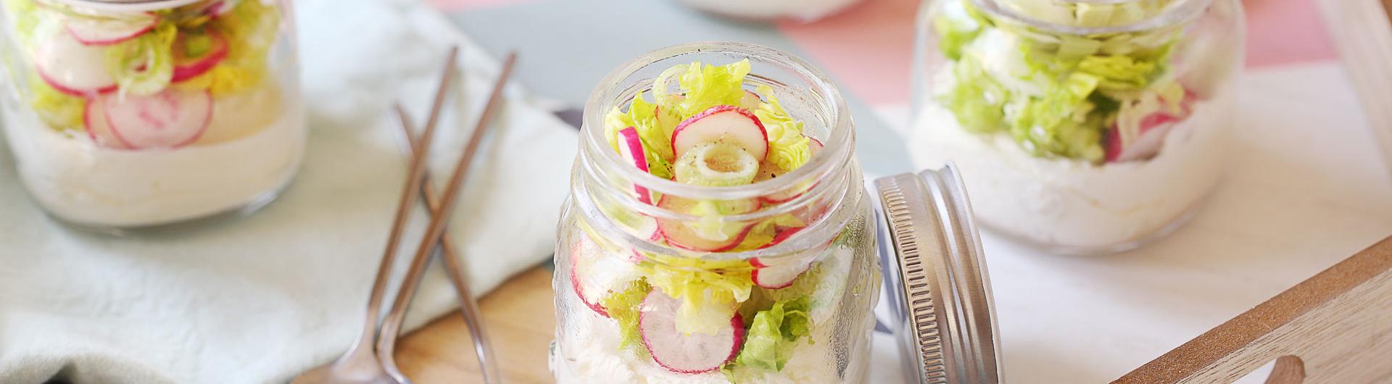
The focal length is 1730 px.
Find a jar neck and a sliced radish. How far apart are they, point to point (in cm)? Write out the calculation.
Jar neck: at (771, 196), depth ~ 40.1 cm
Sliced radish: at (159, 117), depth ~ 50.8 cm
Gap in the image plane ~ 17.7 cm
Depth gap = 50.8 - 40.1 = 10.7 cm
Distance = sqrt(gap in the image plane**2 + depth gap**2) = sqrt(17.7**2 + 10.7**2) = 20.7 cm
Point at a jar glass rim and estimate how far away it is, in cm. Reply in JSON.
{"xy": [667, 187], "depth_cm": 39.2}
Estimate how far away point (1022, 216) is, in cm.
52.6
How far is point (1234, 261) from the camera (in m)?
0.543
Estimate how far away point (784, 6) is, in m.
0.665
